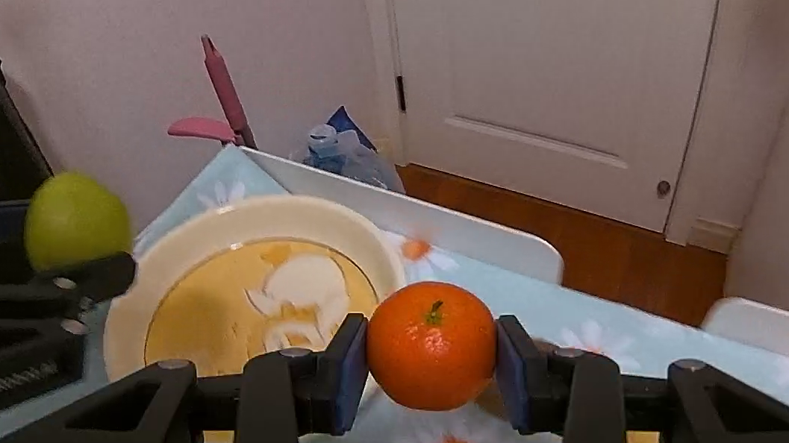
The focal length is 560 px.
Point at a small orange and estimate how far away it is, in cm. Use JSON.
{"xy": [429, 338], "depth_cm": 12.0}
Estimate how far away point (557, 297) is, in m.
0.354
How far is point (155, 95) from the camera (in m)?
0.870
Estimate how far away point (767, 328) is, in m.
0.294
